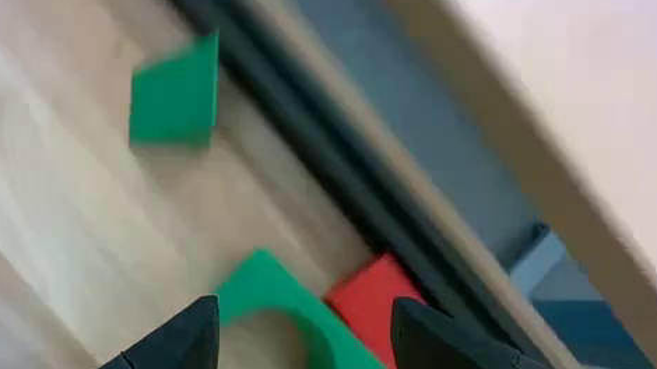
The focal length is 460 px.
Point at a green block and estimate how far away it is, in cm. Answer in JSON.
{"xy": [174, 83], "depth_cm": 16.1}
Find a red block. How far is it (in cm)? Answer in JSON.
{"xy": [361, 298], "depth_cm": 17.1}
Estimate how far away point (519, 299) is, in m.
0.187
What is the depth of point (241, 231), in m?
0.174
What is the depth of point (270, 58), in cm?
17.2
